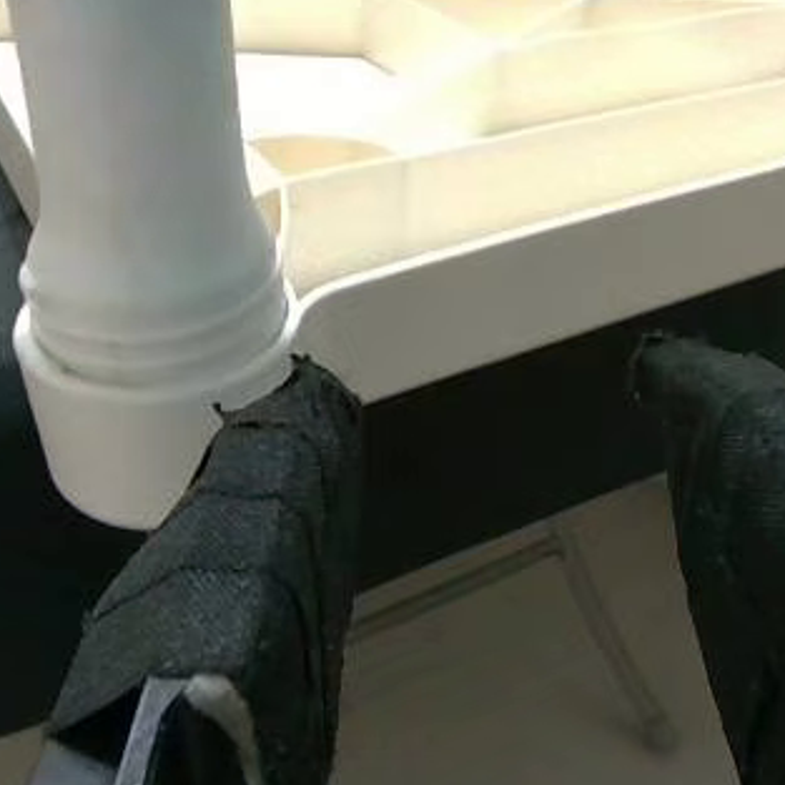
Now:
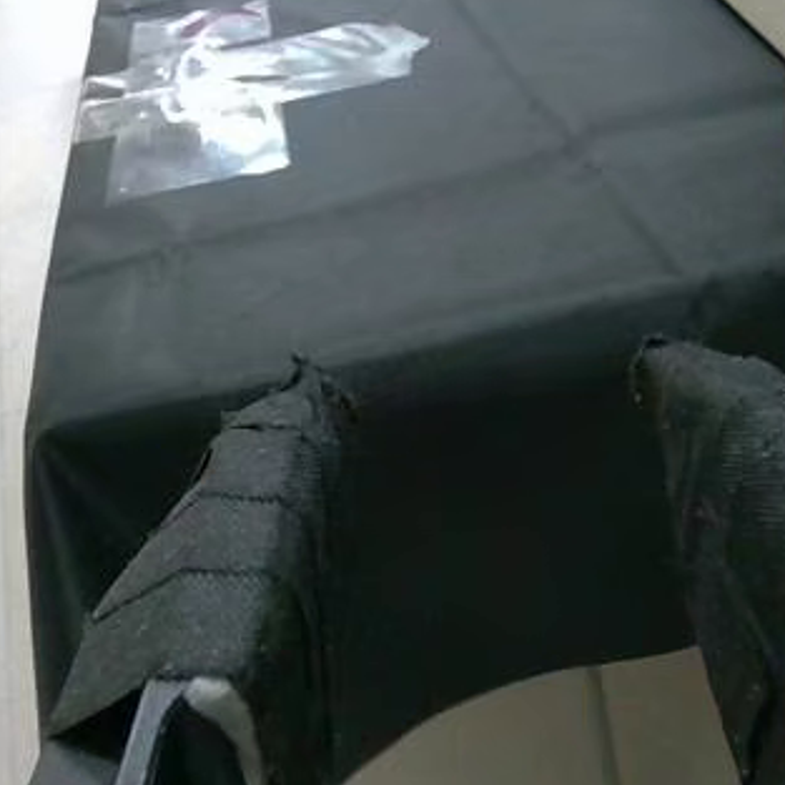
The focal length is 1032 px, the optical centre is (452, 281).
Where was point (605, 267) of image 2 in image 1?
out of view
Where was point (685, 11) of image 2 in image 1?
hidden
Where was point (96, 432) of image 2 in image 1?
out of view
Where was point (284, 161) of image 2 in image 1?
out of view
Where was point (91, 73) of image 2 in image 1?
out of view
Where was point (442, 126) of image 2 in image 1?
out of view
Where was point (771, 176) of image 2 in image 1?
hidden
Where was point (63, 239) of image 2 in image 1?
out of view
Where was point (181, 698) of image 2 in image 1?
on the gripper
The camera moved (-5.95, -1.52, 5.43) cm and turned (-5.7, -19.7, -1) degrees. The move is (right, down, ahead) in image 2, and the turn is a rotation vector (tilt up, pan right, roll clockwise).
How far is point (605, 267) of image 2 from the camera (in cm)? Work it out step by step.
Same point in image 1: out of view, so can't triangulate
Depth by eye ~ 24.5 cm
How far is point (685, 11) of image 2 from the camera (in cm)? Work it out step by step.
Same point in image 1: hidden, so can't triangulate
Depth by eye ~ 36.4 cm
